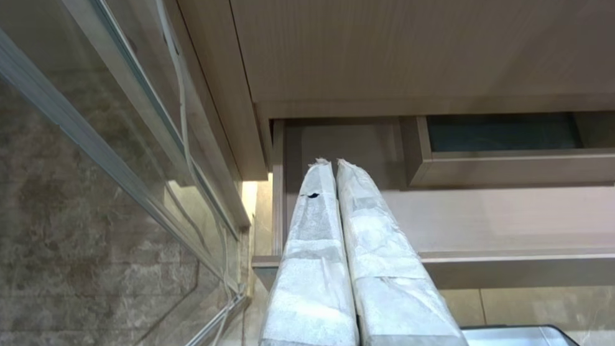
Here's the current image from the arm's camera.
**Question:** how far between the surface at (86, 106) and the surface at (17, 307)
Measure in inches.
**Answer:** Best guess: 31.5 inches.

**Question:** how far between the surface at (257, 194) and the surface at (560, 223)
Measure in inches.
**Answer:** Best guess: 26.4 inches.

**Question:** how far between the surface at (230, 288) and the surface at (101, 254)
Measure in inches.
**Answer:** Best guess: 13.6 inches.

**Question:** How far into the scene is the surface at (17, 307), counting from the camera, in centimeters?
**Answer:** Somewhere near 84.3 centimeters.

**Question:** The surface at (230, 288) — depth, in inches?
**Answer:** Maybe 31.2 inches.

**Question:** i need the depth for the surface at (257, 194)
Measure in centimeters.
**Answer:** 102.2 centimeters from the camera.

